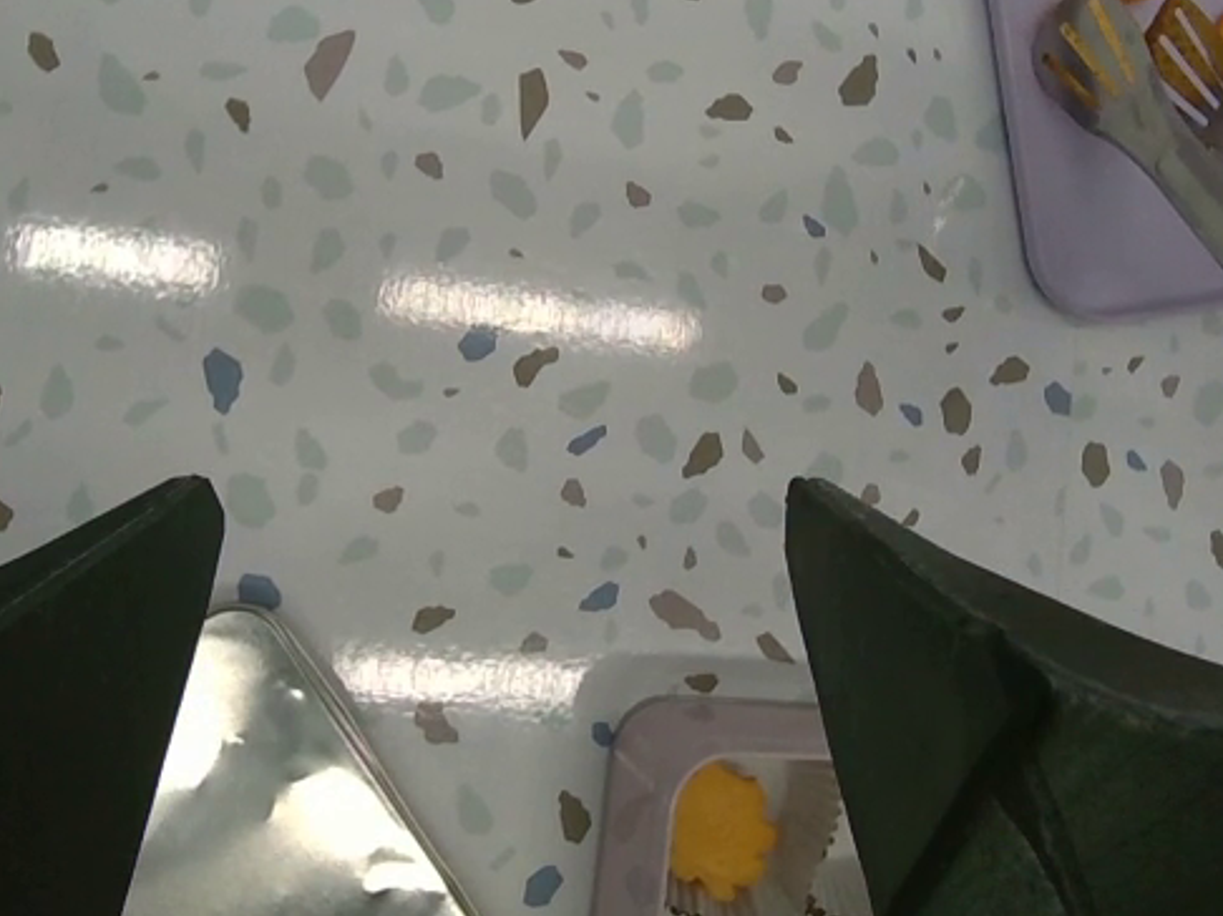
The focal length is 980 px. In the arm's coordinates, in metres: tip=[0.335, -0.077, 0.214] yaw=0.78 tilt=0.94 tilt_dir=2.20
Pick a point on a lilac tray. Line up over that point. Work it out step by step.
Lilac tray: pixel (1108, 250)
Going straight down, the gripper lands at: (398, 450)
Offset right in the picture ≈ 0.299 m
Offset up in the picture ≈ 0.084 m
Picture right, in the arm's axes = (cos(yaw), sin(yaw)) = (cos(0.78), sin(0.78)) = (0.711, 0.703)
Picture up, in the arm's axes = (-sin(yaw), cos(yaw)) = (-0.703, 0.711)
Move = offset right · picture right + offset up · picture up = 0.299 · (0.711, 0.703) + 0.084 · (-0.703, 0.711) = (0.154, 0.270) m
Goal = tip + move = (0.335, -0.077) + (0.154, 0.270) = (0.489, 0.193) m
Distance to move = √(0.154² + 0.270²) = 0.311 m
Lined up already (within 0.02 m)? 0.311 ≥ 0.02, so no
